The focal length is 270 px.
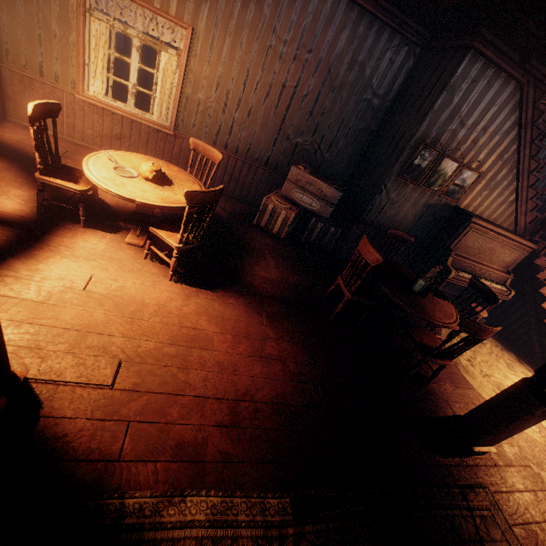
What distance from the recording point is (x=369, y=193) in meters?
5.33

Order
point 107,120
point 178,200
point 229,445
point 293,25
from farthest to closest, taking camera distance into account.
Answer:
point 107,120, point 293,25, point 178,200, point 229,445

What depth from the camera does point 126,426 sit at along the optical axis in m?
2.01

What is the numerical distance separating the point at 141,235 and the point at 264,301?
1.90 metres

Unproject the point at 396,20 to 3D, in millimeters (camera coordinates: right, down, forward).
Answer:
(2051, -4209, 4543)

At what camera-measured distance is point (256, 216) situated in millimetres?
5281

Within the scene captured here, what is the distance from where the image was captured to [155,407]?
2189 millimetres

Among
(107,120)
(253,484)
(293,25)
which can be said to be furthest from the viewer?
(107,120)

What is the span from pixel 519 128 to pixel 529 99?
44cm

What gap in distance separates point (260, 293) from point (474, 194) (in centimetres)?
478

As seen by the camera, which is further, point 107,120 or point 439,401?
point 107,120

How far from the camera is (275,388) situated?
2.76m

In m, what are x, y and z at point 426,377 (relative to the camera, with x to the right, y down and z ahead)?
(2.19, 1.48, 3.88)

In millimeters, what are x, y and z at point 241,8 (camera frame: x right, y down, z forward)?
(-502, -4145, 4285)

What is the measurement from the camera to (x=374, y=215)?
212 inches

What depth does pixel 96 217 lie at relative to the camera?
3705mm

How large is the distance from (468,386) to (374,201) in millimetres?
3414

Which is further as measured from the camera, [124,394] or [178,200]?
[178,200]

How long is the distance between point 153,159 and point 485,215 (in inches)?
253

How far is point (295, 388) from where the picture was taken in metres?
2.85

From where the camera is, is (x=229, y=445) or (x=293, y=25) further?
(x=293, y=25)

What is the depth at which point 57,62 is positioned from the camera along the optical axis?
442 cm

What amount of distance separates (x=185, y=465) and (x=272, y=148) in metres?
5.41
